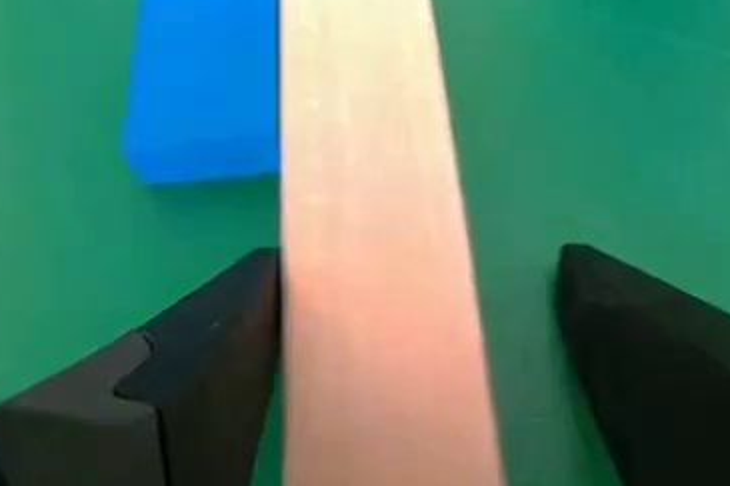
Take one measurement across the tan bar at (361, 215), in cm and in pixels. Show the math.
Physical span ≈ 2.8 cm
Edge pixels: (283, 216), (465, 214)
Span in pixels = √((465 − 283)² + (216 − 214)²) = 182 px
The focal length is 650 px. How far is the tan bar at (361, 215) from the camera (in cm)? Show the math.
Distance = focal length × physical span / span in pixels = 650 × 2.8 / 182 = 10.0 cm
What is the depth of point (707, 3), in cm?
13.4
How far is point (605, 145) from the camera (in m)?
0.122
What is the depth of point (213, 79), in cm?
11.8
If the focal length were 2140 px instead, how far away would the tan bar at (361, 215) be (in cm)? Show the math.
Distance = focal length × physical span / span in pixels = 2140 × 2.8 / 182 = 32.9 cm
